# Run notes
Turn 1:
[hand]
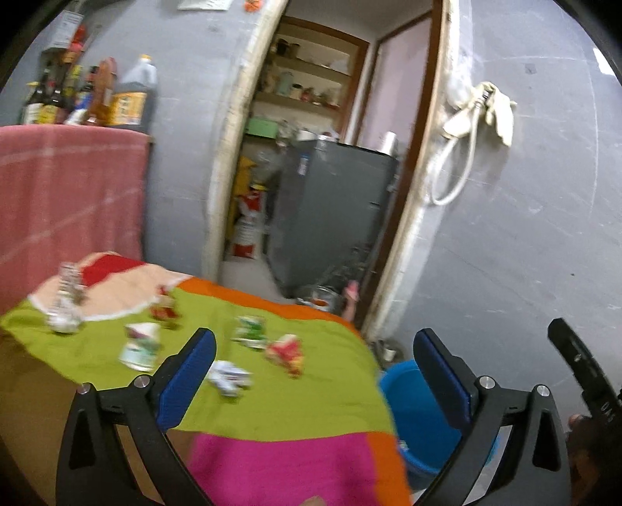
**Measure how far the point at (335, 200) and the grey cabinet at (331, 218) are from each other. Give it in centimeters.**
9.4 centimeters

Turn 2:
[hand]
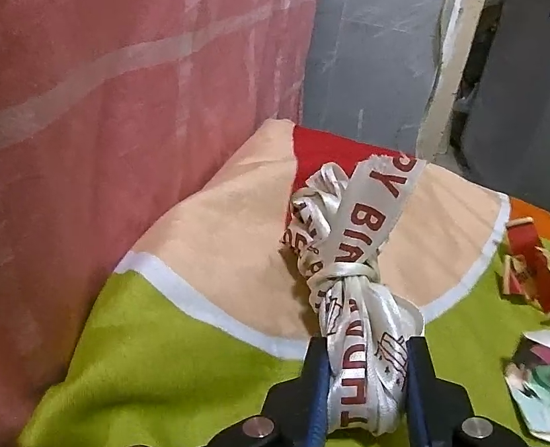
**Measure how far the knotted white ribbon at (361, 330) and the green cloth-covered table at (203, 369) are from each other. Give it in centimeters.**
4.7 centimeters

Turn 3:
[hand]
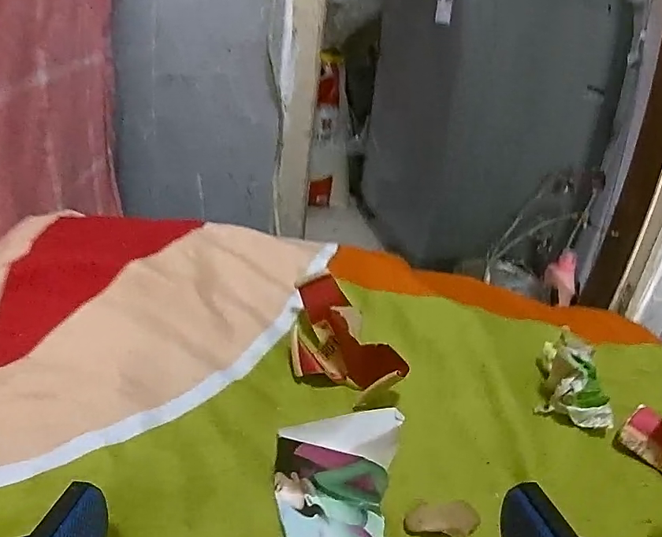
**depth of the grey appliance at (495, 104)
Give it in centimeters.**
100.0 centimeters

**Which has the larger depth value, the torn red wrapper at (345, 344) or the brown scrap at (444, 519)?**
the torn red wrapper

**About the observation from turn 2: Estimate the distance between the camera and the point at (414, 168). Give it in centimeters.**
11.8 centimeters

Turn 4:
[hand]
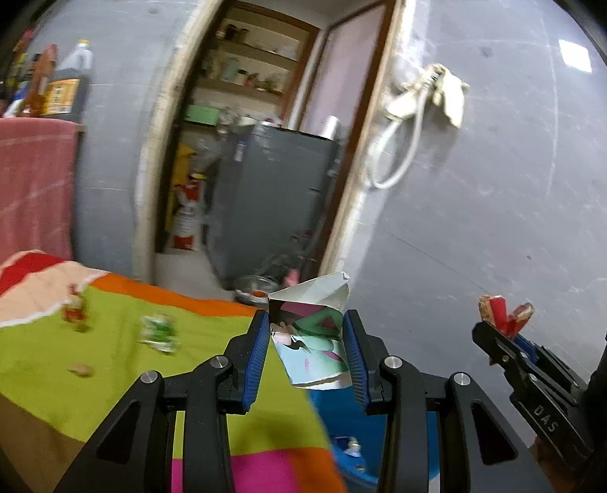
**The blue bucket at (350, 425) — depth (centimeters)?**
43.6 centimeters

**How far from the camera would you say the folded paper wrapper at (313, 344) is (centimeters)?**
11.2 centimeters

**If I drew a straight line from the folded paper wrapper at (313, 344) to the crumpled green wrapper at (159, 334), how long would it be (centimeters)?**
20.6 centimeters

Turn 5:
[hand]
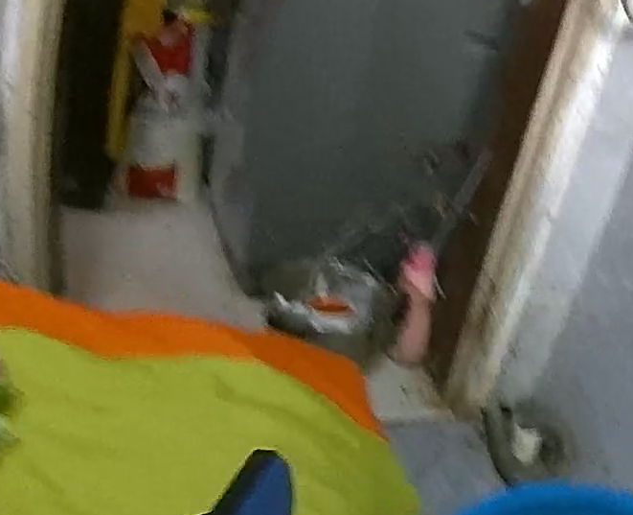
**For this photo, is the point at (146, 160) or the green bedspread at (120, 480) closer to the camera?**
the green bedspread at (120, 480)

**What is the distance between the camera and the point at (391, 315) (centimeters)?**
106.4 centimeters

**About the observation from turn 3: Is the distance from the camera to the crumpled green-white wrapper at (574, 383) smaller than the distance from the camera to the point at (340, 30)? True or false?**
true

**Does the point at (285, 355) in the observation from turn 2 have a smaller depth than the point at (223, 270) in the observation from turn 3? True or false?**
true

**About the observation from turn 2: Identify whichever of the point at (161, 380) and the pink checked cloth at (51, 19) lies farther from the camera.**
the point at (161, 380)

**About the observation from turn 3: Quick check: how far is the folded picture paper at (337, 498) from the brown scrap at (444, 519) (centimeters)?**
4.0 centimeters

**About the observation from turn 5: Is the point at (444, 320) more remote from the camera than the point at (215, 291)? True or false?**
false

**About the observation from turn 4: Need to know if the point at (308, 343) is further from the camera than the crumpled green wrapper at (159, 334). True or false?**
false

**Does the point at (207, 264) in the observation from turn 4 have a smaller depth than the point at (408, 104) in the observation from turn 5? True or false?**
false

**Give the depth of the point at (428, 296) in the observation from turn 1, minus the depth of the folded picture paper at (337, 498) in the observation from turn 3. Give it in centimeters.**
75.6 centimeters

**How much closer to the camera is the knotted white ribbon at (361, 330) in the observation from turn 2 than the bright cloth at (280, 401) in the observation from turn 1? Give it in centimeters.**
11.5 centimeters

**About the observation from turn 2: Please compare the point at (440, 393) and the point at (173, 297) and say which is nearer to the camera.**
the point at (440, 393)

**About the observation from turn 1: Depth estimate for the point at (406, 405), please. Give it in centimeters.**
44.1 centimeters

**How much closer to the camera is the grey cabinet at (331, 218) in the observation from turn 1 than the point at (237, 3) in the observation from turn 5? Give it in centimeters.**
25.6 centimeters

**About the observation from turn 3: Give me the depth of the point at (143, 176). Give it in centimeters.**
59.4 centimeters

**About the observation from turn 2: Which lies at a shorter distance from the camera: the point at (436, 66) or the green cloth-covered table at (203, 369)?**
the green cloth-covered table at (203, 369)

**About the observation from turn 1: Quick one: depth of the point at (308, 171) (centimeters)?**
105.2 centimeters

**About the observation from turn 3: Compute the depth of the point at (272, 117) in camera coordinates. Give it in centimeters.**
59.7 centimeters

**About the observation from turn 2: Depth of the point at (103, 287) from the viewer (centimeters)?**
13.0 centimeters

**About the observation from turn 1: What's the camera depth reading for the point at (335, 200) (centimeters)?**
114.4 centimeters

